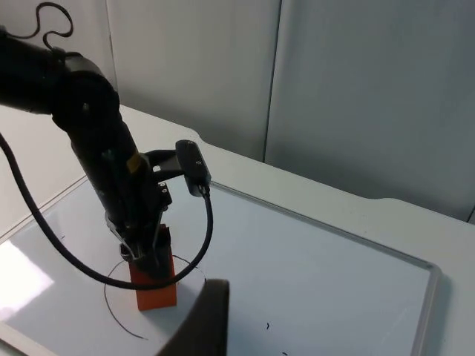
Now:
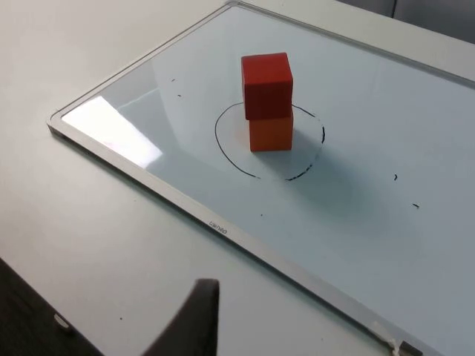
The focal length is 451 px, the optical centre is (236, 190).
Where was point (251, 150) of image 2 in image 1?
[139, 309]
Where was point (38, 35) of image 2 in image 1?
out of view
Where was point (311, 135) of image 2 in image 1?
[194, 287]
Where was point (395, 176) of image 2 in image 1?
[268, 324]
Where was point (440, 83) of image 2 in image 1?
[301, 228]
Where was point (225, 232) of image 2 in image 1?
out of view
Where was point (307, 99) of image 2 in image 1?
[191, 250]
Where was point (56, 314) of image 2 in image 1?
out of view
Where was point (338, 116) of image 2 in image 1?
[218, 266]
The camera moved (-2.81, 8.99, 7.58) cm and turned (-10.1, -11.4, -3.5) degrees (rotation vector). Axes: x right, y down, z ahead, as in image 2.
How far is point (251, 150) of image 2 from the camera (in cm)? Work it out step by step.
Same point in image 1: (139, 309)
Lens distortion: small
Corrected for the turn = (139, 309) rotated by (10.1, 11.4, 3.5) degrees = (227, 222)
Disparity in y = 222 − 150 = 72 px
Pixels from centre = 222 − 190 = 32 px
Depth = (focal length × move down − pixels from centre × move ahead) ÷ disparity = (451 × 8.99 − 32 × 7.58) ÷ 72 = (4054.49 − 242.56) ÷ 72 = 3811.93 ÷ 72 = 52.9 cm
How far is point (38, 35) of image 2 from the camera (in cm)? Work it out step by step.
Same point in image 1: out of view, so can't triangulate
Estimated depth ≈ 74.2 cm
